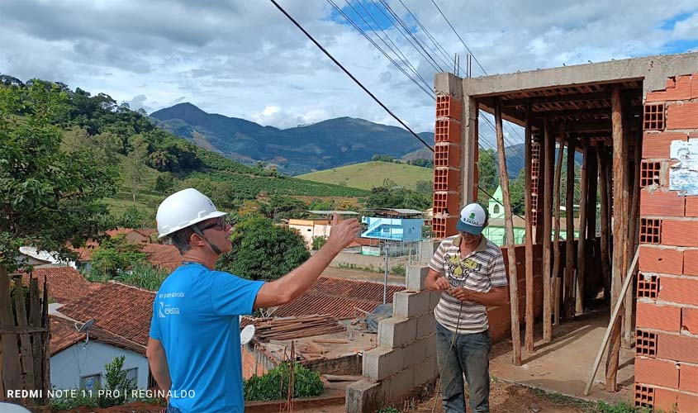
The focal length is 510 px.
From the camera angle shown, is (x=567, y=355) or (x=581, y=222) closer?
(x=567, y=355)

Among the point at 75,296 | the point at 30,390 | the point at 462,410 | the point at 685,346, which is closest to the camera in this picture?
the point at 462,410

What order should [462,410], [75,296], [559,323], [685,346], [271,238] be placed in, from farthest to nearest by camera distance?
[271,238] > [75,296] > [559,323] > [685,346] > [462,410]

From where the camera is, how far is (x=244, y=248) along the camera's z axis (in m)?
27.4

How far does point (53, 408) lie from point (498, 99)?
260 inches

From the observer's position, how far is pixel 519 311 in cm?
793

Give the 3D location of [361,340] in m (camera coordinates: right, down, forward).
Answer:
(0.33, 3.53, 13.53)

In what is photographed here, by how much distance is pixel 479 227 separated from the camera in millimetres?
3811

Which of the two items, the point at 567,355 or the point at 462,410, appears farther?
the point at 567,355

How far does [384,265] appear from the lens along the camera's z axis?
33938 mm

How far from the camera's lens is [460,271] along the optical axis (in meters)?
3.95

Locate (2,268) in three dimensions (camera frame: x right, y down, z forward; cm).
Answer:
(-400, 71, 593)

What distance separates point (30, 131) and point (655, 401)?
7284 millimetres

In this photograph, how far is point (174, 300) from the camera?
6.66ft

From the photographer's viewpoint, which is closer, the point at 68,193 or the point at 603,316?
the point at 68,193

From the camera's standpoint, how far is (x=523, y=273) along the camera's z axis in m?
7.95

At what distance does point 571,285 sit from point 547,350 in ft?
7.06

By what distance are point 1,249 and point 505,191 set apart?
584 cm

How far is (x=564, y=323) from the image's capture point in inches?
340

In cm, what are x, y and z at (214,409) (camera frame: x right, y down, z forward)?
(-53, 80, 204)

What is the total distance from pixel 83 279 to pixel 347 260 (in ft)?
59.0

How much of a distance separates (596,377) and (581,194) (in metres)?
4.85

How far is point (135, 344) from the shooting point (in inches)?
536
